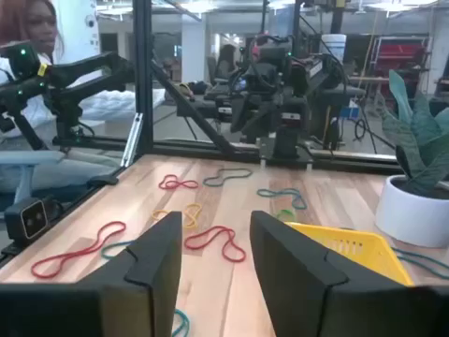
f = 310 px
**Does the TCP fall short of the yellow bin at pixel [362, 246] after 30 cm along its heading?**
No.

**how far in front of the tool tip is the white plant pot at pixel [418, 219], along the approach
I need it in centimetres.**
27.5 cm.

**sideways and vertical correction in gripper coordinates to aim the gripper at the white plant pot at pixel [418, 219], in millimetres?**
Right 309 mm, down 155 mm.

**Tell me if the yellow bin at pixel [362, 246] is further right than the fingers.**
Yes.

